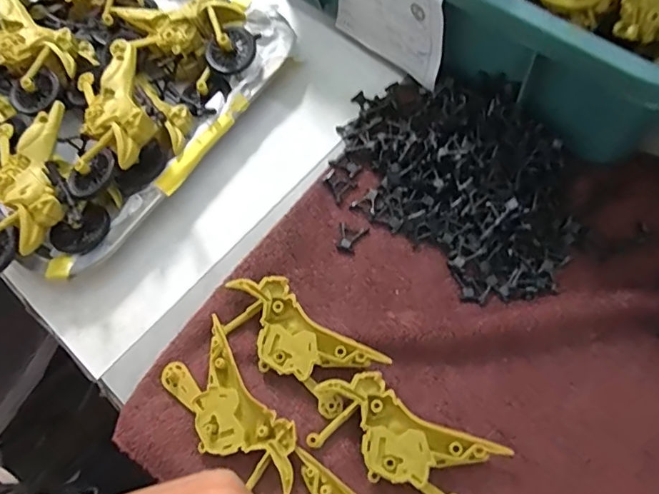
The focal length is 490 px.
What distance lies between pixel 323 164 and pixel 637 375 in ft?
0.780

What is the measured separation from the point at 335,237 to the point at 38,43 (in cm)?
26.1

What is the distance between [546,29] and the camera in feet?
0.867

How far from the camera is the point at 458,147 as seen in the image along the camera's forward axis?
32.6 cm

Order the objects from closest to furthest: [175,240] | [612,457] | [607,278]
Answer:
1. [612,457]
2. [607,278]
3. [175,240]

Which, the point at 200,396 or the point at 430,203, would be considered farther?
the point at 430,203

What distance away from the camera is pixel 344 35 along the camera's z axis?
404 mm

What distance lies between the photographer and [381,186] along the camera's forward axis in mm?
343

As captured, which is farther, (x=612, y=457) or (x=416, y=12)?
(x=416, y=12)

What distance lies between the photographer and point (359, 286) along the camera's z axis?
1.044 ft

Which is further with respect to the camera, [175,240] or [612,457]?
[175,240]

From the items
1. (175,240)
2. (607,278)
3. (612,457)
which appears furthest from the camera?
(175,240)

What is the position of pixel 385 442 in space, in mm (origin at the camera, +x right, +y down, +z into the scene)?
(31, 108, 272)

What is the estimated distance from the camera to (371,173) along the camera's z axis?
1.148 ft

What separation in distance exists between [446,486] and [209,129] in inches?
10.81

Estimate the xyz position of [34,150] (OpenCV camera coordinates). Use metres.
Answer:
(-0.197, -0.065, 0.334)

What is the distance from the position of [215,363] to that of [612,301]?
0.238 m

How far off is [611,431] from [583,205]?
14.0cm

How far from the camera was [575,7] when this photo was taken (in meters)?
0.272

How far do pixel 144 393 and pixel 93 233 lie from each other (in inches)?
4.33

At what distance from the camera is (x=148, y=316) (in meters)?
0.327

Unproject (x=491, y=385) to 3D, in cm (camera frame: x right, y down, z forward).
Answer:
(9.5, 8.1, 28.6)

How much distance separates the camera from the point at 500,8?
27.3cm
